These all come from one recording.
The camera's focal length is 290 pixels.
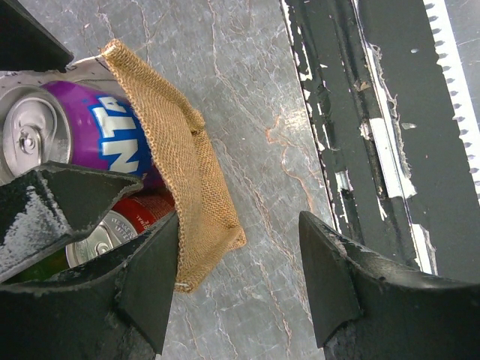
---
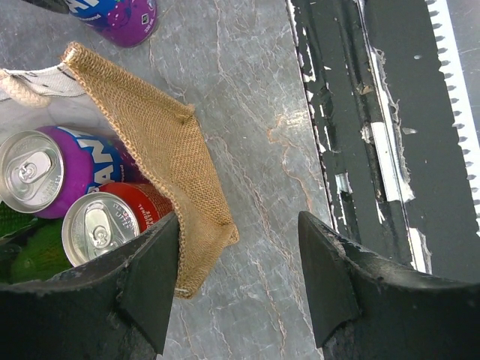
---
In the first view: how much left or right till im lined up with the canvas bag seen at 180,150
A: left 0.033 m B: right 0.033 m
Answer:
A
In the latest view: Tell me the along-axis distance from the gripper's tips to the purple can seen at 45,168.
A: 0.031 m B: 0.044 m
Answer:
B
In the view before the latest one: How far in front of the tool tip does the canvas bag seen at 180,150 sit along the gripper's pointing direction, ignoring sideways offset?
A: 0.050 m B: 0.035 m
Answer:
B
